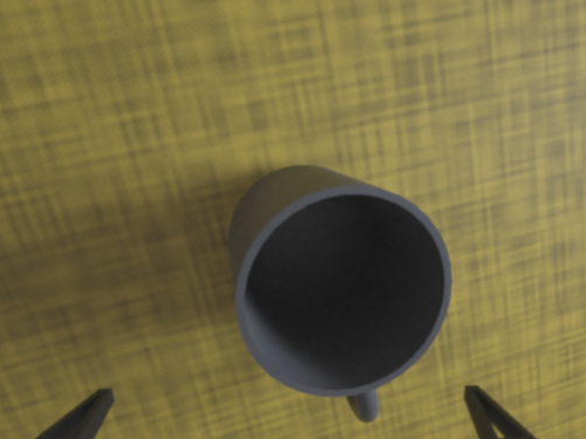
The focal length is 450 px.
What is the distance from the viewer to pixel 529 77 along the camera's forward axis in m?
0.245

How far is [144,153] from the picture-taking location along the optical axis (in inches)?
8.66

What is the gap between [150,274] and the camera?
232 millimetres

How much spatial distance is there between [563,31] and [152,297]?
0.265m

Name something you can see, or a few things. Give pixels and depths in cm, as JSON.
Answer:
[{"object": "mug", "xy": [335, 282], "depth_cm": 24.6}]

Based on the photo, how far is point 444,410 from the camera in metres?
0.281

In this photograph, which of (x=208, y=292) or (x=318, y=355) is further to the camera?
(x=208, y=292)

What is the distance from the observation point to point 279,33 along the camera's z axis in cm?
21.9

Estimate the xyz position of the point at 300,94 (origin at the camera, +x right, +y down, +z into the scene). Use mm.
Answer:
(4, -63, 226)

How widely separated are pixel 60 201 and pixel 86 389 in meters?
0.100

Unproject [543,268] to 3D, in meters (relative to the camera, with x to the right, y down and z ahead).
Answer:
(0.158, 0.031, 0.272)

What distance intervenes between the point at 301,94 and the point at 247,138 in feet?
0.115

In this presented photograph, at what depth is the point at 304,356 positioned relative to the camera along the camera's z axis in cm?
18.7

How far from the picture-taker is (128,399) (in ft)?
0.798

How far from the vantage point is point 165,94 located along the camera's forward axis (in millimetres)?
216

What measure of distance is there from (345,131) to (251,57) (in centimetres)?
5.9
